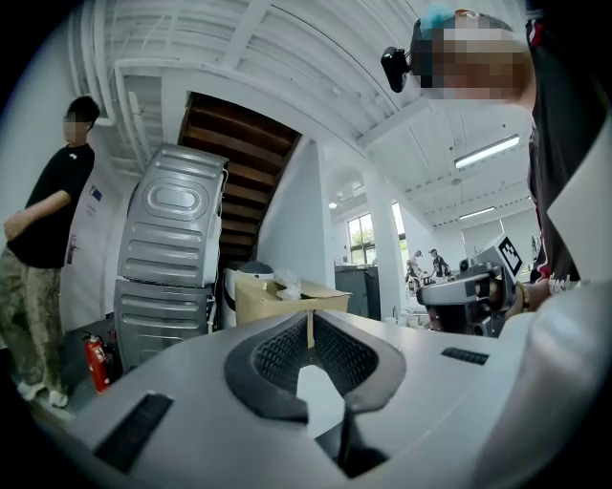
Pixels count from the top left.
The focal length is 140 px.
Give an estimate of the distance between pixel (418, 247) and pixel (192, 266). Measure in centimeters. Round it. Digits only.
705

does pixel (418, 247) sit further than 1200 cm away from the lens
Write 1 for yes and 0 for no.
0

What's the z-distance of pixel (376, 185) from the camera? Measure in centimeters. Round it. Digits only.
179

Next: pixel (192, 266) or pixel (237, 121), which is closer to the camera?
pixel (192, 266)

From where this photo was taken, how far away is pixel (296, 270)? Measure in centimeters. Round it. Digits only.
145

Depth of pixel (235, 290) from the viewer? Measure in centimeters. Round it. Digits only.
86

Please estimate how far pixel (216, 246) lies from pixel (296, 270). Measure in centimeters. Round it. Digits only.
84

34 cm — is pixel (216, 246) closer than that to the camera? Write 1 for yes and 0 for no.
0

